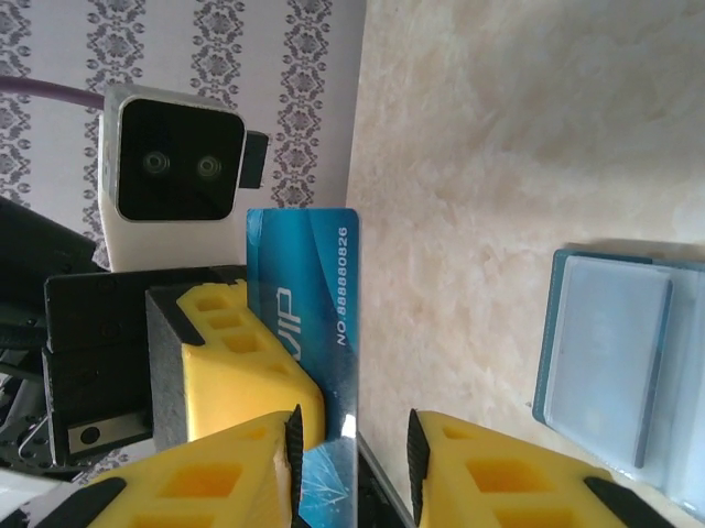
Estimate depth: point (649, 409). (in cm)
around 18.7 centimetres
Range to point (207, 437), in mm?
around 76 millimetres
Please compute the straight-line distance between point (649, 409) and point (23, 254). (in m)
around 0.280 metres
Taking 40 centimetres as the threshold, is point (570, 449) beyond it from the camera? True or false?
false
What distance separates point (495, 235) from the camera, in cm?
around 31.7 centimetres
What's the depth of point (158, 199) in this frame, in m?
around 0.154 metres
